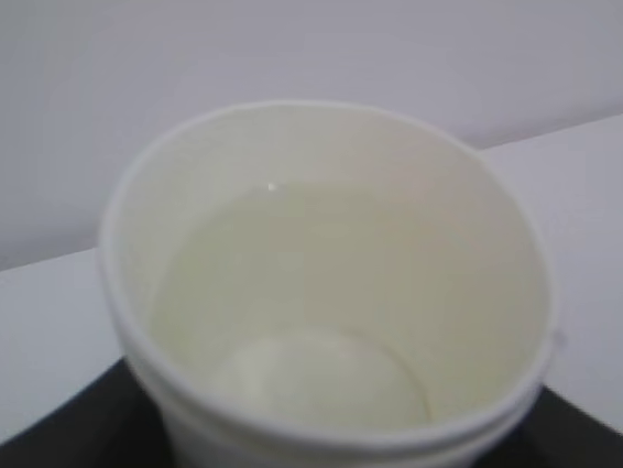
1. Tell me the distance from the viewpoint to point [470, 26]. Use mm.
400
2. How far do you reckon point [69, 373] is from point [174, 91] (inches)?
6.9
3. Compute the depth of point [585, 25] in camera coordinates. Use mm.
448
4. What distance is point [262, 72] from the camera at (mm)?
353
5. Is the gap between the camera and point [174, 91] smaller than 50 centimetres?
yes
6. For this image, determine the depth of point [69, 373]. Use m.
0.264
